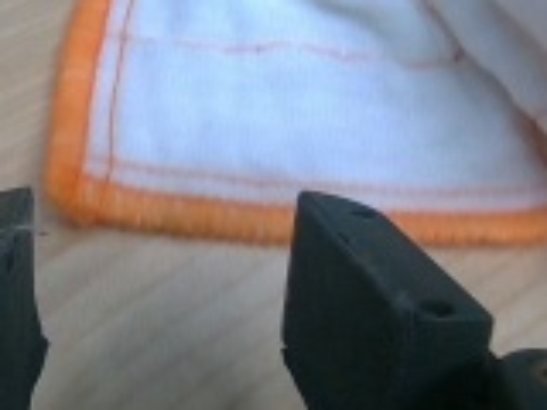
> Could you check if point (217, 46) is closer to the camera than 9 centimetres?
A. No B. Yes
A
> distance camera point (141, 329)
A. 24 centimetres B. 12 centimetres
B
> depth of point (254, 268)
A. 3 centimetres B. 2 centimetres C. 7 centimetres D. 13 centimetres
D
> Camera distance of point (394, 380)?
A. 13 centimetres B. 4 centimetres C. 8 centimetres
C
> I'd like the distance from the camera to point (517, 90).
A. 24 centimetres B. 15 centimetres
B
